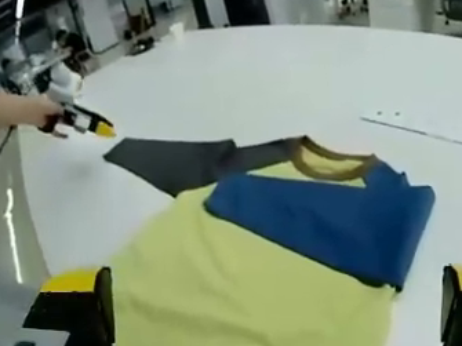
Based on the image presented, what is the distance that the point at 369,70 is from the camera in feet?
2.055

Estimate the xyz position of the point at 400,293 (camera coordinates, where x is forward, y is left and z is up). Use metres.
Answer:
(0.243, -0.165, -0.128)

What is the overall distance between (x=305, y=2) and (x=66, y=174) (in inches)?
117.93

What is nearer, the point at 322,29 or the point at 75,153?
the point at 75,153

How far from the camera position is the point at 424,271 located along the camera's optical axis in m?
0.249

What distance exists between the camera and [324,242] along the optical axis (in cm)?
32.0

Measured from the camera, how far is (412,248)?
261 mm

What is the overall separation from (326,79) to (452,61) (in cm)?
36.1

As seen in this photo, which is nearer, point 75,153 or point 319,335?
point 319,335

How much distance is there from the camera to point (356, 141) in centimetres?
44.6

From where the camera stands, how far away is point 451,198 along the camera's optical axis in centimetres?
29.8

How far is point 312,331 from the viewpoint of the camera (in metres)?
0.246

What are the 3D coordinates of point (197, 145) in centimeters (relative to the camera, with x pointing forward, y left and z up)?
(57.2, 6.6, 5.3)

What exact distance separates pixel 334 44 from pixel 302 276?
2.564 ft

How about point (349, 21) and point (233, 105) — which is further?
point (349, 21)

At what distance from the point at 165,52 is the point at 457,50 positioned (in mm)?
1241

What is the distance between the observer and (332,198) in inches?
14.32
